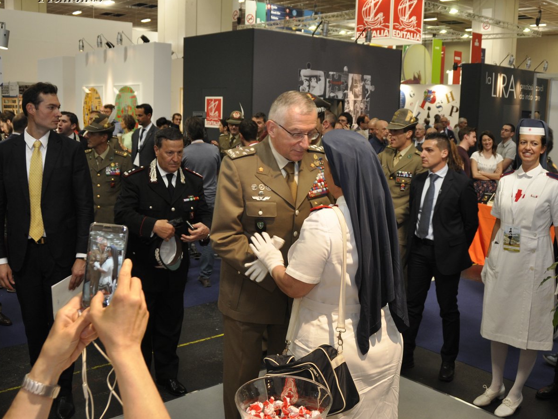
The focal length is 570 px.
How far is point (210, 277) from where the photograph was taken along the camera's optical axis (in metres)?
6.31

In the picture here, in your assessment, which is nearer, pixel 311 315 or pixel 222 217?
pixel 311 315

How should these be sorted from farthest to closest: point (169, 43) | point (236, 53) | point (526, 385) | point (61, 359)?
point (169, 43), point (236, 53), point (526, 385), point (61, 359)

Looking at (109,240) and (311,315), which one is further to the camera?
(311,315)

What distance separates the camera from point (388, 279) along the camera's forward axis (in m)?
2.01

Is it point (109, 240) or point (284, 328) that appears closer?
point (109, 240)

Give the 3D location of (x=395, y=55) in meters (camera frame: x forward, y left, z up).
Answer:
(10.55, -2.19, 2.90)

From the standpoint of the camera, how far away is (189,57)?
33.1 feet

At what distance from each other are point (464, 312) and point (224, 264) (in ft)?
11.0

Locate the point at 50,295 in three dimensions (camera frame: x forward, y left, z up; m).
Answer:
(3.25, 1.26, -0.48)

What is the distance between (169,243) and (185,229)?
153mm

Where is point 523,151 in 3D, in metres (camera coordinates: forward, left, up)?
(3.24, -1.43, 0.34)

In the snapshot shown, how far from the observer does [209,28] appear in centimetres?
1172

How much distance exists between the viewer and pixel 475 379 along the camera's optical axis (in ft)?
12.7

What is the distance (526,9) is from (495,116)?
8.63m

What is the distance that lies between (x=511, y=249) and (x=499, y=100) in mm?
11056

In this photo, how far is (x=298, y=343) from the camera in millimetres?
2070

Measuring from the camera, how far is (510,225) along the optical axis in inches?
129

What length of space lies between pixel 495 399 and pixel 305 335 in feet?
6.85

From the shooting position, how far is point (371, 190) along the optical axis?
196 centimetres

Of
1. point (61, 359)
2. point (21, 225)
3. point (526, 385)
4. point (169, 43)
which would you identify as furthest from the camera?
point (169, 43)

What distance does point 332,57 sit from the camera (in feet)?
31.0

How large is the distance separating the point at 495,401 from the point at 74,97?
14.0 metres
